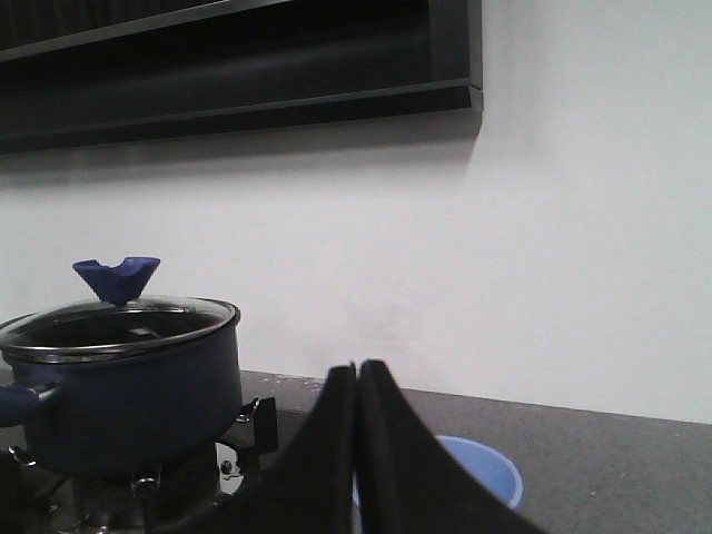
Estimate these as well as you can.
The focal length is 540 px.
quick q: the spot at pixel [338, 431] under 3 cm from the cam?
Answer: Nope.
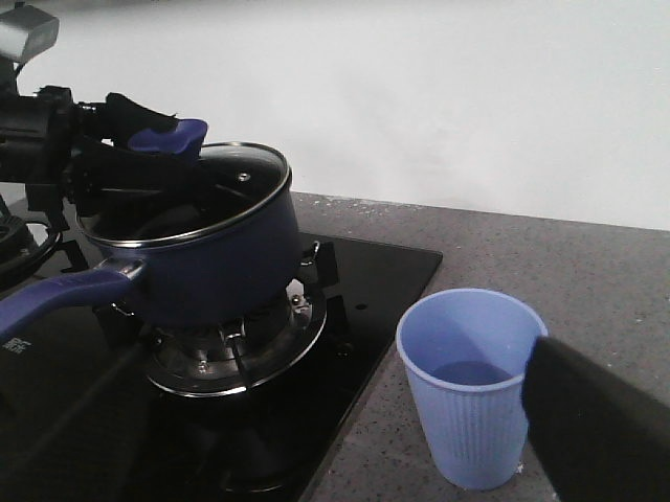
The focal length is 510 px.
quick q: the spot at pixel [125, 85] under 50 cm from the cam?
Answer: Nope.
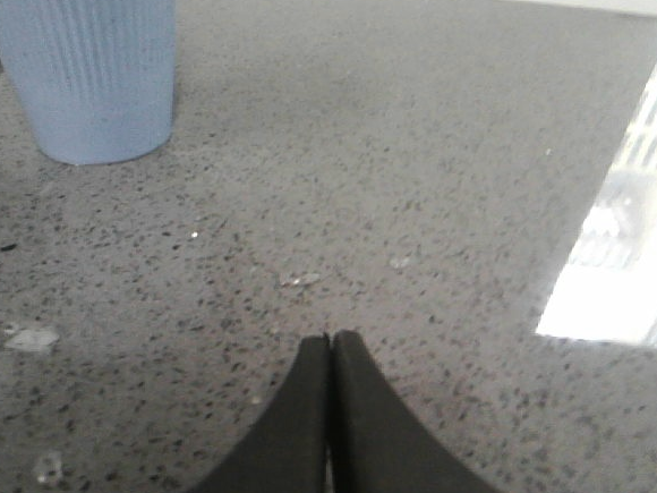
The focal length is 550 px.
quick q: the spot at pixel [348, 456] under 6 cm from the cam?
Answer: Nope.
